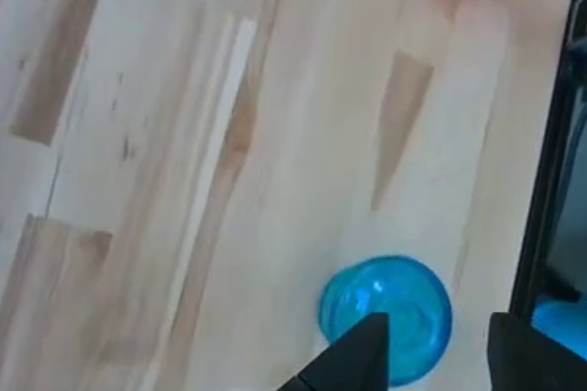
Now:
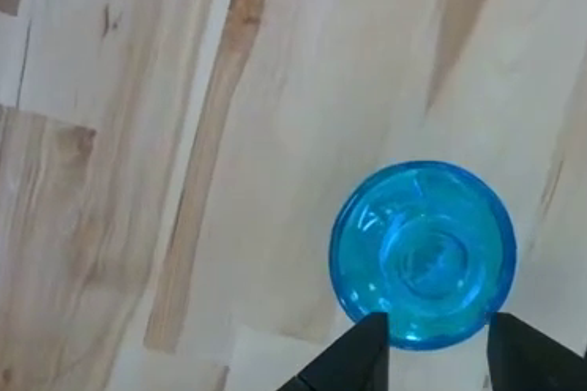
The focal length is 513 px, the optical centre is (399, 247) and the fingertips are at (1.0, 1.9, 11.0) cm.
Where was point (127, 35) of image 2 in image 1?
[141, 161]
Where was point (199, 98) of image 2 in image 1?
[200, 208]
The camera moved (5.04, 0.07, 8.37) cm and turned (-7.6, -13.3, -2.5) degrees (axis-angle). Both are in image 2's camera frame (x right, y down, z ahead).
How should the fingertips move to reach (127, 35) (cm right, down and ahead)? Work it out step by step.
Match in image 1: (141, 161)
Lens distortion: small
Corrected for the turn = (141, 161) rotated by (7.6, 13.3, 2.5) degrees = (276, 91)
Disparity in x = 276 - 127 = 149 px
Pixels from centre = 276 - 399 = -123 px
Depth = (focal length · move right - pixels from centre · move ahead) / disparity = (513 · 5.04 - (-123) · 8.37) / 149 = (2585.52 - (-1029.51)) / 149 = 3615.03 / 149 = 24.3 cm
Right of the camera ≈ -13.0 cm
Down from the camera ≈ -10.2 cm
From the fingertips = (right, down, depth) - fingertips = (-13.0, -10.2, 24.3) - (1.0, 1.9, 11.0) = (-14.0, -12.1, 13.3) cm
If I closed now, would that point be between the fingertips? no
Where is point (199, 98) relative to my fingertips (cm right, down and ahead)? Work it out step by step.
Match in image 1: (200, 208)
Lens distortion: small
Corrected for the turn = (200, 208) rotated by (7.6, 13.3, 2.5) degrees = (329, 137)
Disparity in x = 329 - 199 = 130 px
Pixels from centre = 329 - 399 = -70 px
Depth = (focal length · move right - pixels from centre · move ahead) / disparity = (513 · 5.04 - (-70) · 8.37) / 130 = (2585.52 - (-585.9)) / 130 = 3171.42 / 130 = 24.4 cm
Right of the camera = (x - centre x) · depth / focal length = (199 - 399) · 24.4 / 513 = -9.5 cm
Down from the camera = (y - centre y) · depth / focal length = (98 - 247) · 24.4 / 513 = -7.1 cm
From the fingertips = (right, down, depth) - fingertips = (-9.5, -7.1, 24.4) - (1.0, 1.9, 11.0) = (-10.5, -9.0, 13.4) cm
If I closed now, would that point be between the fingertips? no
